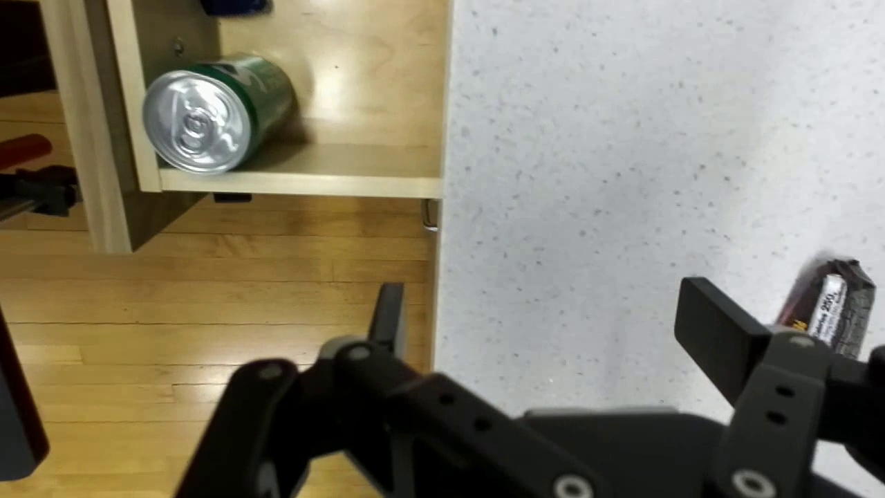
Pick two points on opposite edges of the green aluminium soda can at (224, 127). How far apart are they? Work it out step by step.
Physical span ≈ 5.3 cm
Endpoints: (205, 63), (236, 166)
Span in the image = √((236 − 205)² + (166 − 63)²) = 108 px
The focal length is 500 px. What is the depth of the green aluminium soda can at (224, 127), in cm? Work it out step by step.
Depth = focal length × physical span / span in the image = 500 × 5.3 / 108 = 24.5 cm
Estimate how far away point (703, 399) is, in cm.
28.9
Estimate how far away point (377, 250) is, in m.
1.16
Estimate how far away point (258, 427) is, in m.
0.09
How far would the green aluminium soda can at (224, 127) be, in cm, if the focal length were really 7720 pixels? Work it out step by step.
Depth = focal length × physical span / span in the image = 7720 × 5.3 / 108 = 378.9 cm
